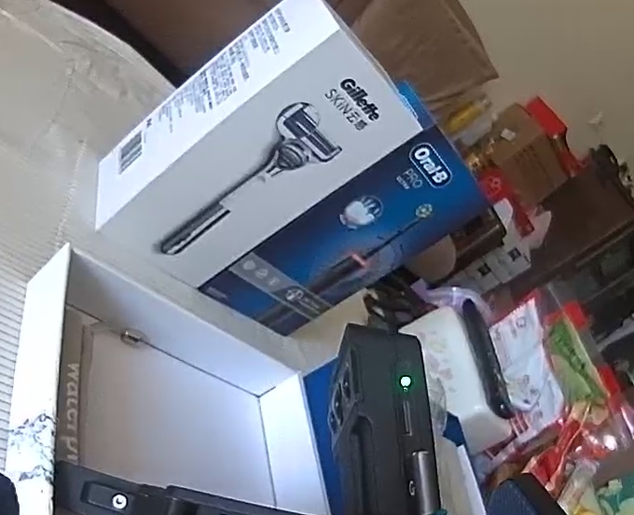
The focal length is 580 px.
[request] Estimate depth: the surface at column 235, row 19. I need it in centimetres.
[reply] 111.7 cm
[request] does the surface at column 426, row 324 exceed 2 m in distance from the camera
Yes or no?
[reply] no
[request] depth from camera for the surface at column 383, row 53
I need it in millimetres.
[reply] 1661 mm
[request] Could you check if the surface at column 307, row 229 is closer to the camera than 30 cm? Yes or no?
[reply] no
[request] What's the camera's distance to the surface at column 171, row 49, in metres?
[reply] 1.016 m
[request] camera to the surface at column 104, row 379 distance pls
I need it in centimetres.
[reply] 29.7 cm
